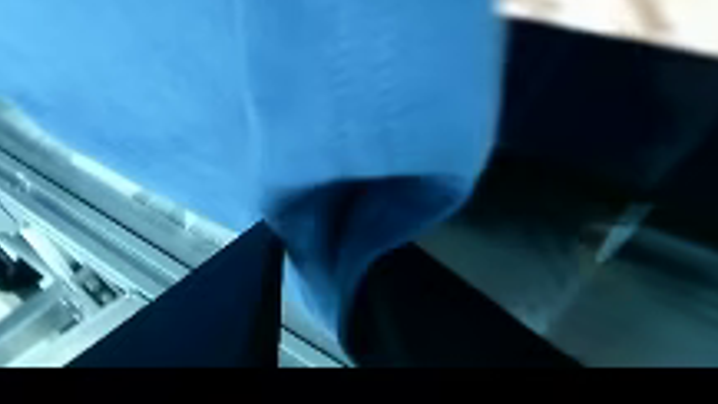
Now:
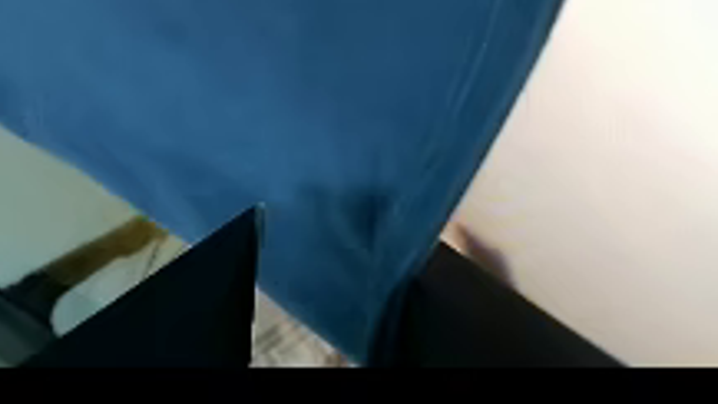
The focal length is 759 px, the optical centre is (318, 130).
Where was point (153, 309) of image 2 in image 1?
on the gripper
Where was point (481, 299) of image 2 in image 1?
on the gripper
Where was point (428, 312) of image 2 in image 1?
on the gripper
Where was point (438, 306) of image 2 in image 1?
on the gripper
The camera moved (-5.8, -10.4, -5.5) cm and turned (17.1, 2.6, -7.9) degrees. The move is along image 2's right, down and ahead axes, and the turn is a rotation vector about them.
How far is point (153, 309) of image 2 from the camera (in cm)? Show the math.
Same point in image 1: it moves with the camera, so can't triangulate
Estimated depth ≈ 13.7 cm
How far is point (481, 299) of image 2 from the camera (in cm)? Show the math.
Same point in image 1: it moves with the camera, so can't triangulate
Estimated depth ≈ 14.3 cm
